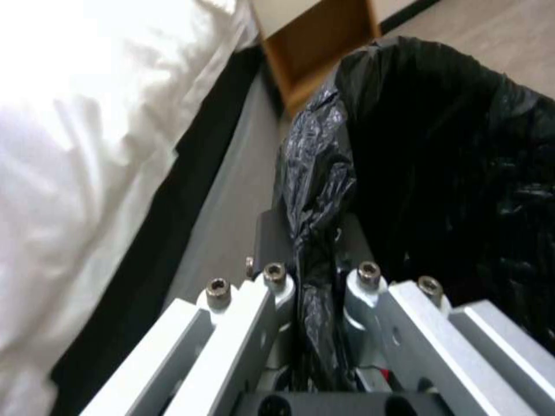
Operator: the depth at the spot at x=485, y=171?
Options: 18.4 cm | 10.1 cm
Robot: 18.4 cm
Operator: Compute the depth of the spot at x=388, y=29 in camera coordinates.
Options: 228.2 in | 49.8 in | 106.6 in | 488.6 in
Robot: 49.8 in
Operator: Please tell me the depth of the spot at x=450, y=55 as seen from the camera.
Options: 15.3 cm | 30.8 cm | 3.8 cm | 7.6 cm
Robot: 15.3 cm
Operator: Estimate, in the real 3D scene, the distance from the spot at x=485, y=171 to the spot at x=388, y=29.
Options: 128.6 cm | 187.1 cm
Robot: 128.6 cm
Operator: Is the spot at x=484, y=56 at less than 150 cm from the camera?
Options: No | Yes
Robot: Yes
